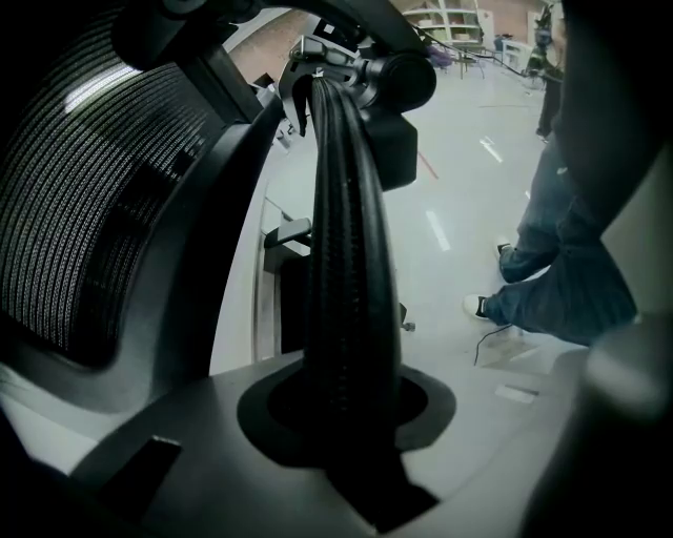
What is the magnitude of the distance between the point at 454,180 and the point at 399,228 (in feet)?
2.178

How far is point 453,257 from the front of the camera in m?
0.905

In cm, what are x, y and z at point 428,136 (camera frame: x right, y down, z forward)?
(94.6, -140.4, 126.9)

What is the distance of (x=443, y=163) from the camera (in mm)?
1119

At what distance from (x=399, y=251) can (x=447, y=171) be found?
87.1cm

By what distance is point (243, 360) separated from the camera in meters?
0.425

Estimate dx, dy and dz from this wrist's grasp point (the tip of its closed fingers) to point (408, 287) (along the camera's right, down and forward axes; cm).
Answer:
(43.7, 7.3, 86.4)

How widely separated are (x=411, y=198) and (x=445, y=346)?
3.570ft

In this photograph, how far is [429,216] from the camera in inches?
41.27

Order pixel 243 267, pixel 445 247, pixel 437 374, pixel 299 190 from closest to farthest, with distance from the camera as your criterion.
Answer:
pixel 243 267, pixel 437 374, pixel 445 247, pixel 299 190

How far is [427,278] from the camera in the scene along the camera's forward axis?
0.941 m

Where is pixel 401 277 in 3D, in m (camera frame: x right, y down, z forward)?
(0.409, 0.067, 1.011)

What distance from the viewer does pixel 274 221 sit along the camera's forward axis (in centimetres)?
77.2

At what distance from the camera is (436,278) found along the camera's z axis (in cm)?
91.6

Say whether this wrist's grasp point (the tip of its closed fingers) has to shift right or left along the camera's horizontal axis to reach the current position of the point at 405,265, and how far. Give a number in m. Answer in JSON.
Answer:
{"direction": "right", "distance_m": 0.436}

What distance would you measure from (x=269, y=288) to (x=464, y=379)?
1313mm

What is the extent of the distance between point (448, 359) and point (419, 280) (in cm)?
52.2

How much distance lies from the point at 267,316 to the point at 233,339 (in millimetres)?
465

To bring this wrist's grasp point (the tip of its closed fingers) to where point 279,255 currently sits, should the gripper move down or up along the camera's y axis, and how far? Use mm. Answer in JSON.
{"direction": "up", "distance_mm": 123}

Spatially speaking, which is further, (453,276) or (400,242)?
(400,242)

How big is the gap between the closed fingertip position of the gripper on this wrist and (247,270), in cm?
56.7

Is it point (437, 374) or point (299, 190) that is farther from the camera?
point (299, 190)

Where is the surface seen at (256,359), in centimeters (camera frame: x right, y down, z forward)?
(-27.8, 30.8, 45.3)

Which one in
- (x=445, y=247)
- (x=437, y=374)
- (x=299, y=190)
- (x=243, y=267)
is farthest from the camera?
(x=299, y=190)

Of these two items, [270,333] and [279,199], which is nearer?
[270,333]

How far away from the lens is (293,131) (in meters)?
2.577

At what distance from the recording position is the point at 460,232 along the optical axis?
3.042 ft
